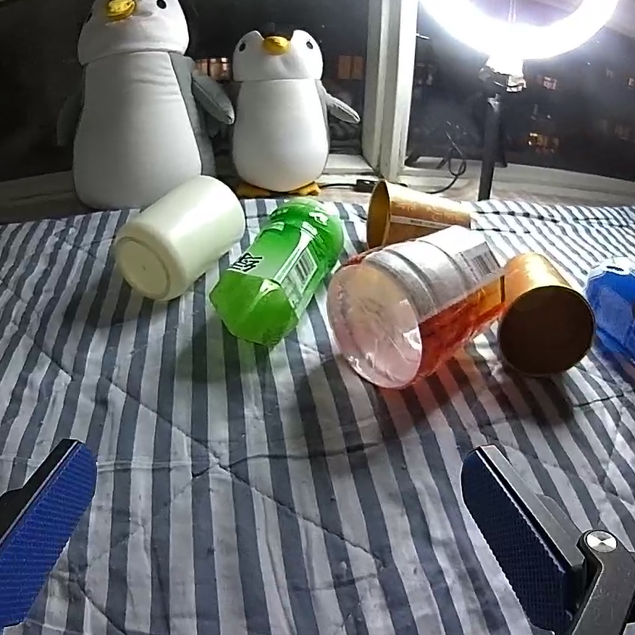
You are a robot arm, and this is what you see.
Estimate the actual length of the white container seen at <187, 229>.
0.116 m.
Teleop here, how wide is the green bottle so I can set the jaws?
0.055 m.
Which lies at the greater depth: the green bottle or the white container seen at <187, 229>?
The white container.
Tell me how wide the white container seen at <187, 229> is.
0.069 m.
